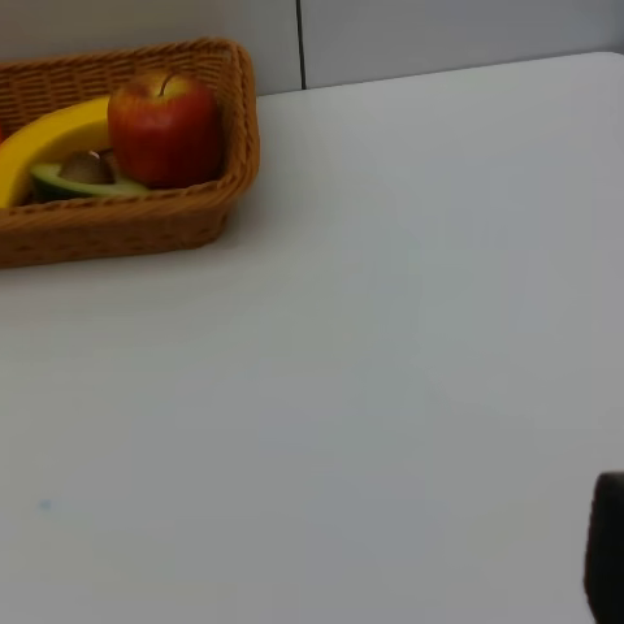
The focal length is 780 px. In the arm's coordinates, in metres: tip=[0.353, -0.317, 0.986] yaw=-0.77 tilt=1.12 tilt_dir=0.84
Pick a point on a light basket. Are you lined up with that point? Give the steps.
Light basket: pixel (38, 241)
Spot straight below the gripper: below the image
Gap right in the image ≈ -0.166 m
Gap up in the image ≈ 0.322 m
Image right, in the arm's axes = (cos(yaw), sin(yaw)) = (cos(-0.77), sin(-0.77)) = (0.718, -0.696)
Image up, in the arm's axes = (-sin(yaw), cos(yaw)) = (0.696, 0.718)
Move = gap right × image right + gap up × image up = -0.166 × (0.718, -0.696) + 0.322 × (0.696, 0.718) = (0.105, 0.347) m
New position = tip + move = (0.353, -0.317) + (0.105, 0.347) = (0.458, 0.030) m
Distance to move = √(0.105² + 0.347²) = 0.363 m
Lined up (within 0.02 m)? 0.363 ≥ 0.02, so no
